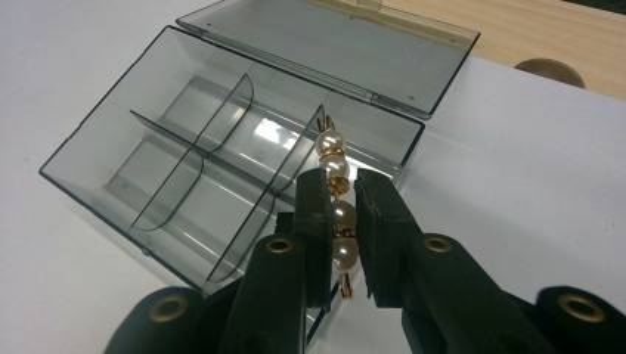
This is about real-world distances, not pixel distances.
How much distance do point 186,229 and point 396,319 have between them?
0.134m

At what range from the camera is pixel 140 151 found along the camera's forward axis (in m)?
0.231

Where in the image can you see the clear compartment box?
[183, 148]

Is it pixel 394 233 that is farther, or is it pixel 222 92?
pixel 222 92

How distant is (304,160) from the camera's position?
20.2 cm

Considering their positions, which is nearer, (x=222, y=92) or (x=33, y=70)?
(x=222, y=92)

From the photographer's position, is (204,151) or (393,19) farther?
(393,19)

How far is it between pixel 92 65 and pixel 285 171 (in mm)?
223

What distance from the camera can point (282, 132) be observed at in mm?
216

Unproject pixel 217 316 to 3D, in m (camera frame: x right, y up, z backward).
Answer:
(-0.019, -0.028, -0.063)

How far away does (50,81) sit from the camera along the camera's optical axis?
0.287 metres

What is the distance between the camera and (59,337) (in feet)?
0.630

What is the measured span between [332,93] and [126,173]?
15.7cm

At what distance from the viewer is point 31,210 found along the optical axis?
233mm

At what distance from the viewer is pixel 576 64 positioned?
22.0 cm

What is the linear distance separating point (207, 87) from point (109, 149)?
0.264 feet

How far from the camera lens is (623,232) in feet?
0.530

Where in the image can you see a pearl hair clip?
(335, 201)

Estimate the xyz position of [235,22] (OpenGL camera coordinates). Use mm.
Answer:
(-65, 131, -272)
